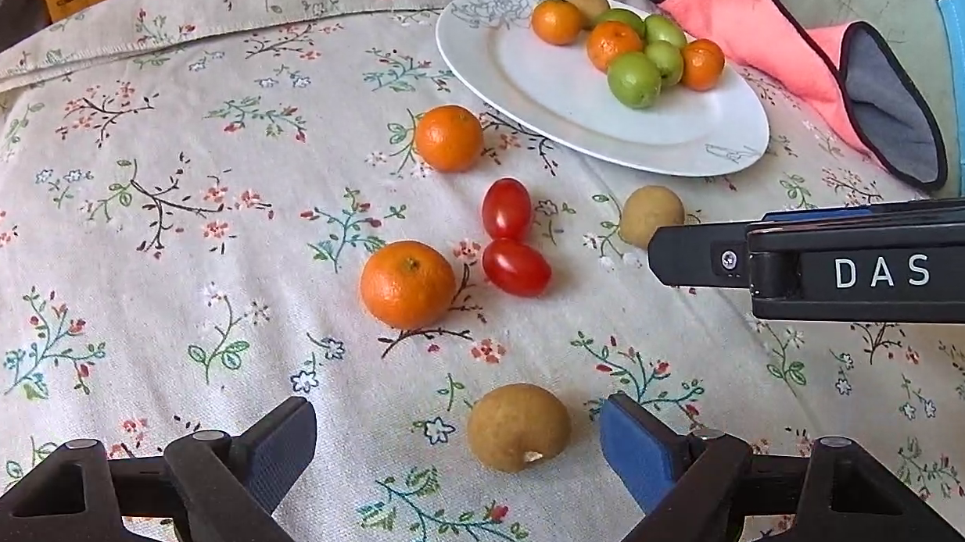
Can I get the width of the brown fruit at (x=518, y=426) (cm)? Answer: Approx. 3.1 centimeters.
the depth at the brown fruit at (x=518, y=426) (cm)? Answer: Approx. 16.5 centimeters.
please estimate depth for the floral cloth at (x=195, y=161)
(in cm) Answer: Approx. 24.4 centimeters.
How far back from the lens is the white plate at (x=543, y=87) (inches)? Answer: Approx. 12.0 inches.
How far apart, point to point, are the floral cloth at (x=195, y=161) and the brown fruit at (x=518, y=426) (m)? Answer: Approx. 0.184 meters.
